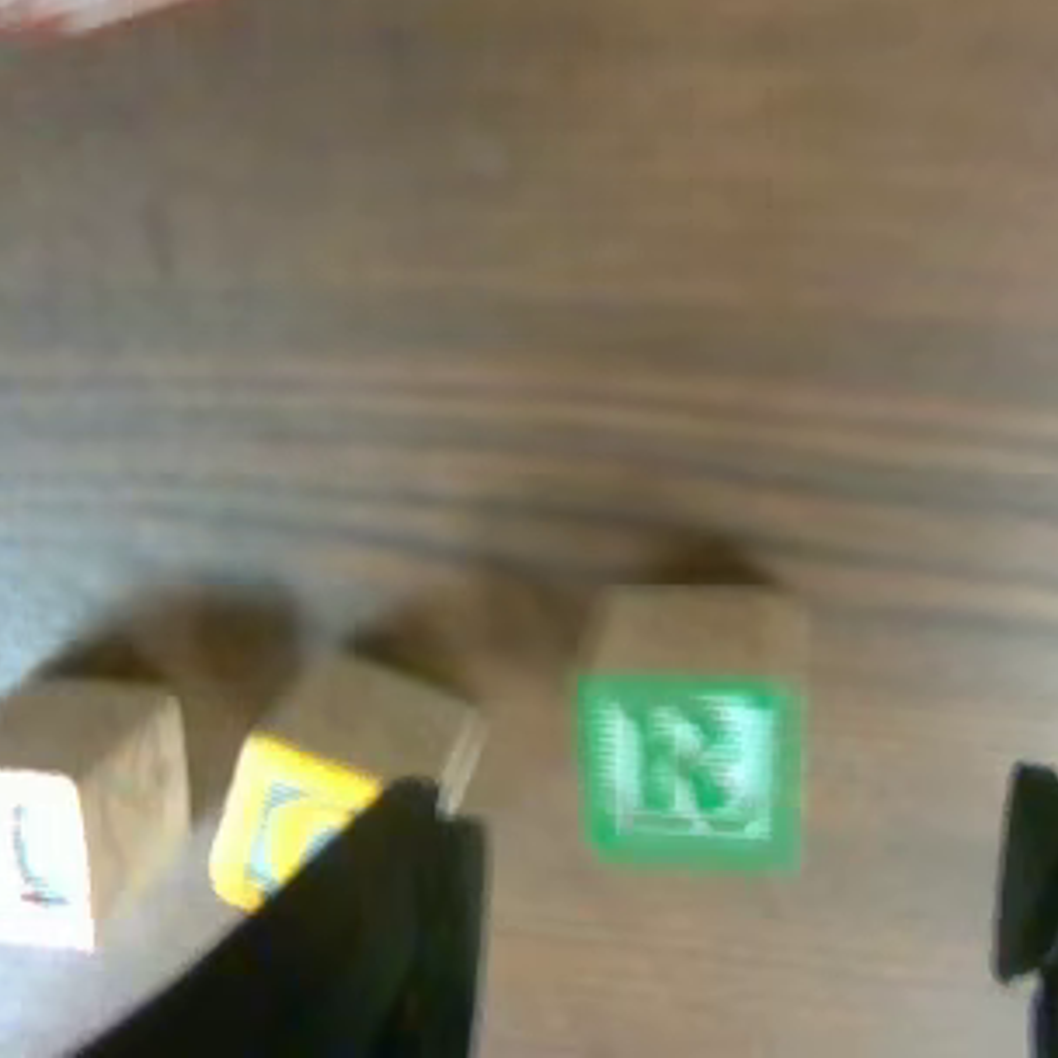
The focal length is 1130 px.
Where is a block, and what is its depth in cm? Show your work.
Pixel: (43, 798)
Edges: (40, 683), (40, 944)
Size in the image = 944 − 683 = 261 px
Real size ≈ 4.2 cm
Depth = focal length × real size ÷ size in the image = 1130 × 4.2 ÷ 261 = 18.2 cm
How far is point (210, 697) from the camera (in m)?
0.201
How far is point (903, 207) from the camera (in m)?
0.167
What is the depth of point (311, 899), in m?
0.069
